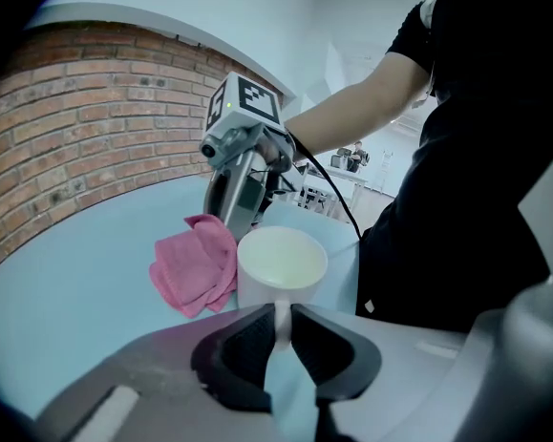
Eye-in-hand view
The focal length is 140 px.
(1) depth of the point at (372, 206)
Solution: About 276.0 centimeters.
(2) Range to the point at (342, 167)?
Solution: About 229.3 centimeters.
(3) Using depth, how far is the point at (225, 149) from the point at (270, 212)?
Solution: About 27.3 centimeters.
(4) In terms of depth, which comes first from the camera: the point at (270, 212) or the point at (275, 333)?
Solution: The point at (275, 333).
